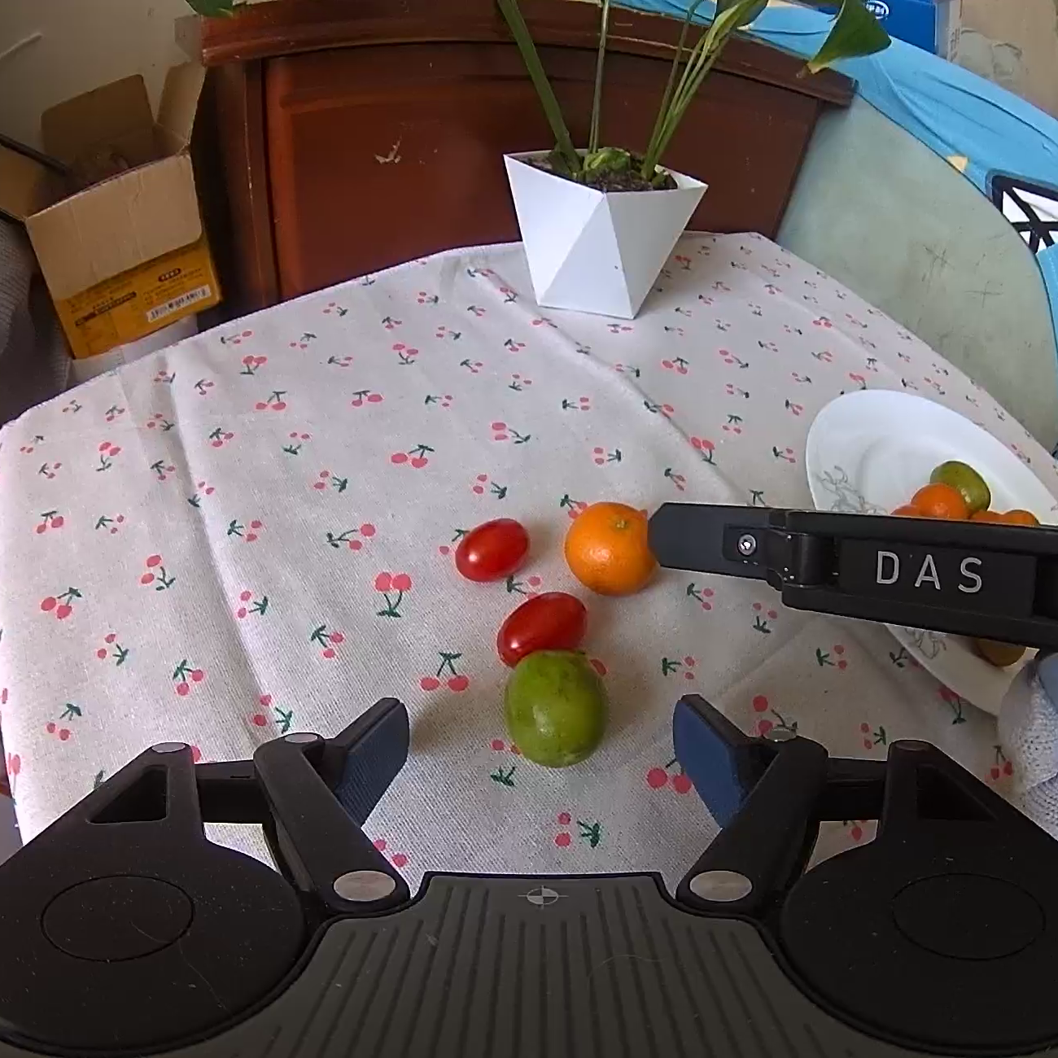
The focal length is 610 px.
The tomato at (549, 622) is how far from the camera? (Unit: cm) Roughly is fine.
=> 18 cm
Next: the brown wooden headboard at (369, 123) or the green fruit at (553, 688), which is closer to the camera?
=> the green fruit
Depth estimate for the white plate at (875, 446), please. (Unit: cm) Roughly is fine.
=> 28 cm
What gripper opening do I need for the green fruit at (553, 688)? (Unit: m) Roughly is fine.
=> 0.03 m
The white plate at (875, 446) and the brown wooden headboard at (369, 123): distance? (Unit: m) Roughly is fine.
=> 0.31 m
